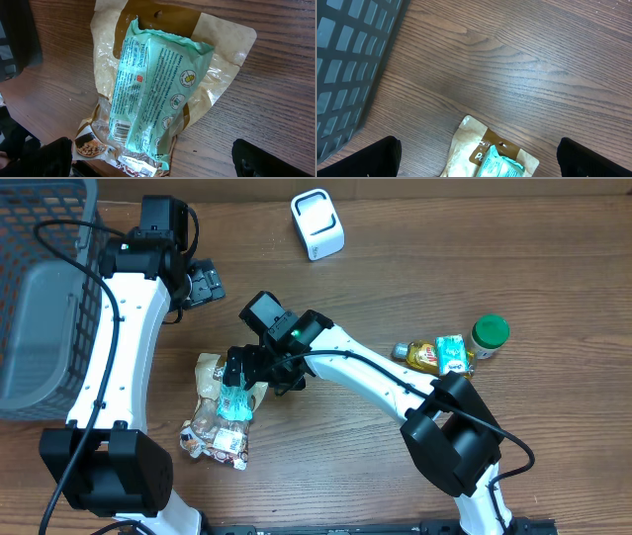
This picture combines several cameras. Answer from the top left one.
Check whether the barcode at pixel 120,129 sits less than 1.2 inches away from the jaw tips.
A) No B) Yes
A
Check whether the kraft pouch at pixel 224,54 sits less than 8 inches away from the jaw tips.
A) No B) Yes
B
